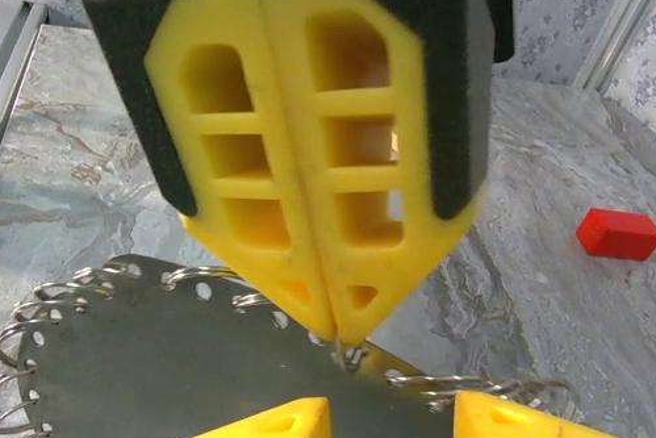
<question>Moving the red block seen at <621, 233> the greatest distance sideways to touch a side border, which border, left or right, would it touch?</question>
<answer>left</answer>
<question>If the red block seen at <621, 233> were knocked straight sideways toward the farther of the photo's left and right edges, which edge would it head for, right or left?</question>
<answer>left</answer>
